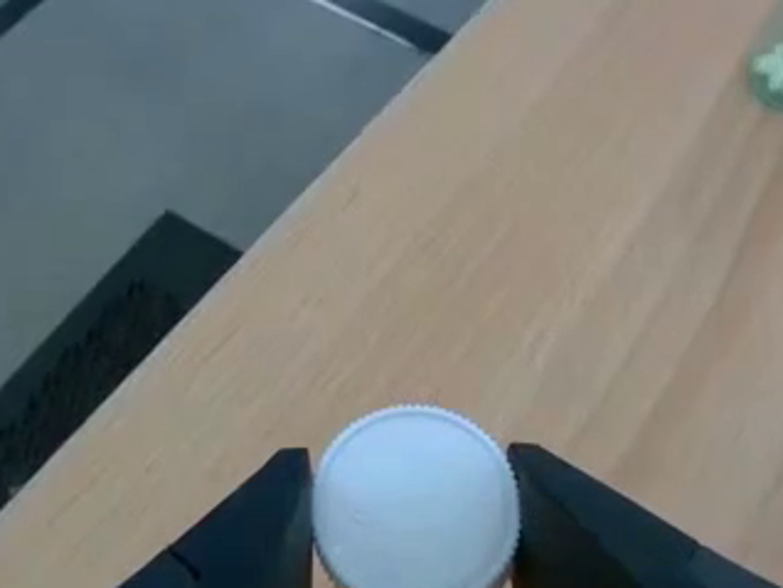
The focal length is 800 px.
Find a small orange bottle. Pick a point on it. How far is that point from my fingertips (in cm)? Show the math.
Where the fingertips would meet: pixel (404, 486), depth ≈ 11.0 cm
Small orange bottle: pixel (414, 517), depth ≈ 9.7 cm
Forward = object depth − fingertip depth = 9.7 − 11.0 = -1.3 cm
Right of the fingertips ≈ 0.0 cm
Down from the fingertips ≈ 0.2 cm
Distance = √(forward² + right² + down²) = √((-1.3)² + 0.0² + 0.2²) = 1.3 cm
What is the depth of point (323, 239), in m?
0.18
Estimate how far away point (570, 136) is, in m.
0.19
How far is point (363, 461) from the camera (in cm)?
10.0
